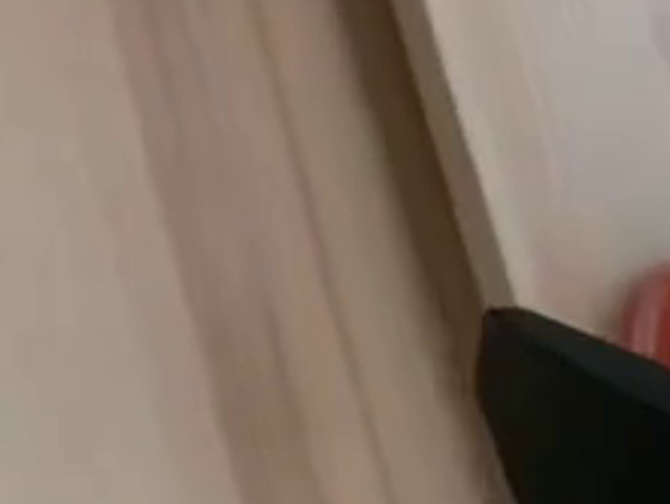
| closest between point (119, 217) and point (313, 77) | point (119, 217) |
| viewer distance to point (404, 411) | 0.320 m |
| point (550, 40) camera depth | 0.313 m |
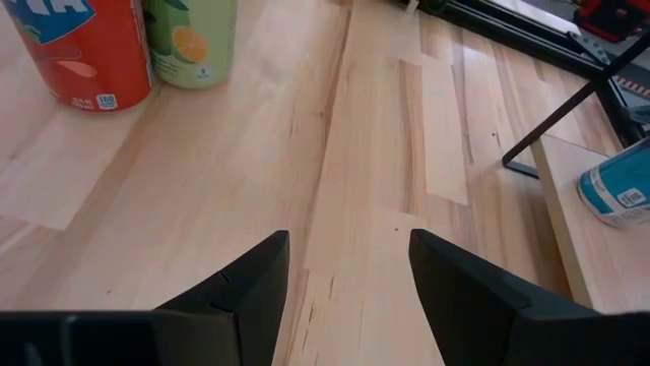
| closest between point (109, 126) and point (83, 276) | point (83, 276) |
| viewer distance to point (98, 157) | 0.213 m |
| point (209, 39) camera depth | 0.226 m |
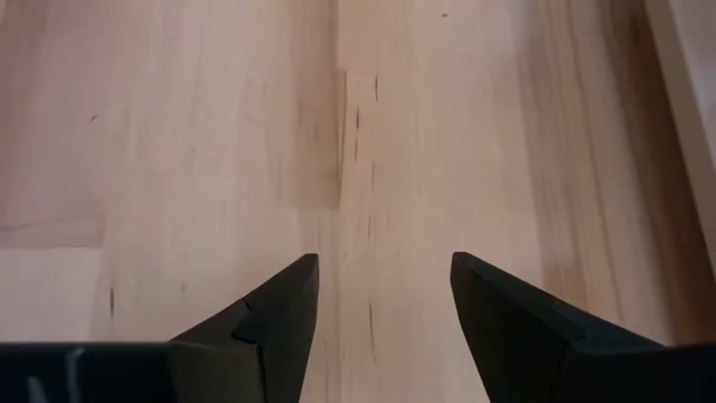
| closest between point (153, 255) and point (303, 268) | point (303, 268) |
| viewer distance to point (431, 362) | 0.163 m |
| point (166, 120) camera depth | 0.154 m |
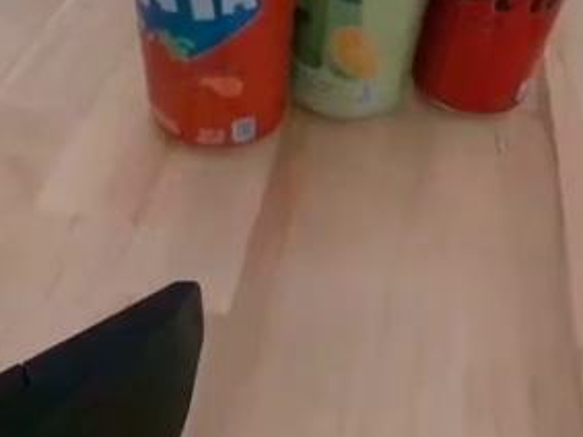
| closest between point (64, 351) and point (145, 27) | point (64, 351) |
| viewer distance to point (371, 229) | 0.295 m |
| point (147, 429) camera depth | 0.088 m |
